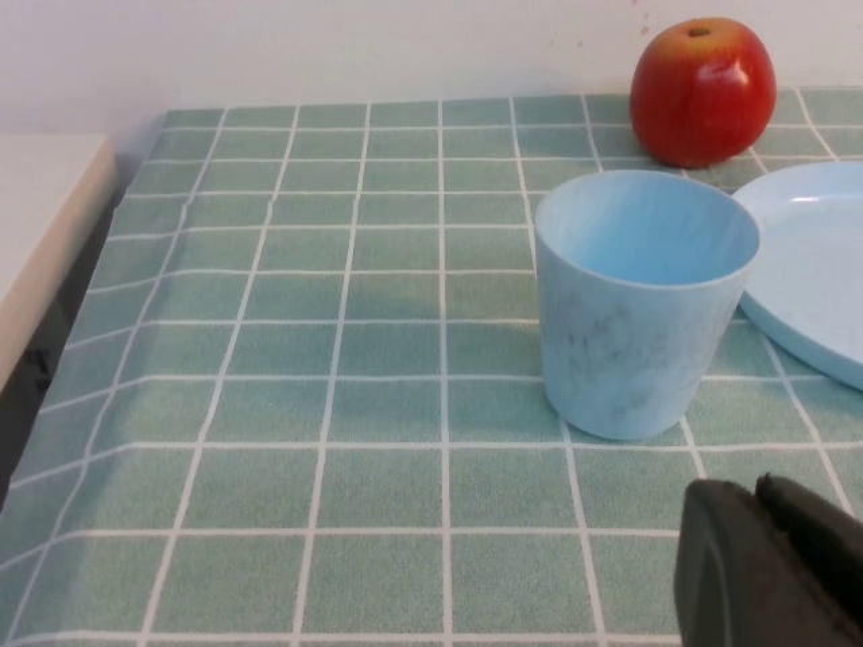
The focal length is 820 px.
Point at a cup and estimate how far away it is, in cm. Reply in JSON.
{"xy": [646, 303], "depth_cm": 27.6}
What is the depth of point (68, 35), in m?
0.562
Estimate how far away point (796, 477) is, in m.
0.319
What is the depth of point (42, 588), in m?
0.285
